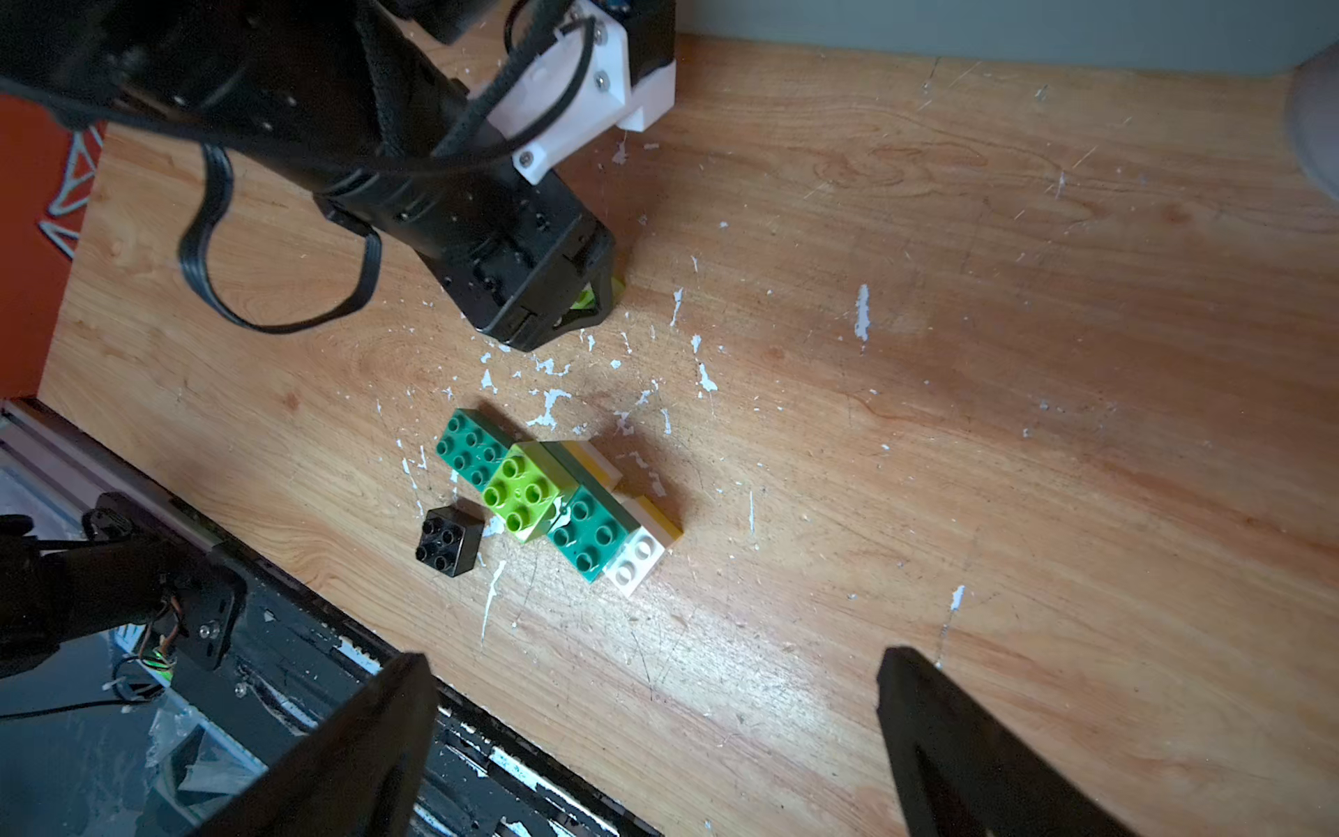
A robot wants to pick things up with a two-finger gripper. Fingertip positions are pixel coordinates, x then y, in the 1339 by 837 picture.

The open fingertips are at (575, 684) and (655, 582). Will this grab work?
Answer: No

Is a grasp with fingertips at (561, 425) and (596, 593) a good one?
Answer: Yes

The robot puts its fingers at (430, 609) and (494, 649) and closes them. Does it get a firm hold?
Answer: No

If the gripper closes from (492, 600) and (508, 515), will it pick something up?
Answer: No

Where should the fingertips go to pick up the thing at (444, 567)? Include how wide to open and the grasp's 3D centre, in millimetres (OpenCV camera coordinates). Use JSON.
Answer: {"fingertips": [[414, 534], [499, 566]], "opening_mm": 70, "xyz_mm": [-132, 87, 309]}

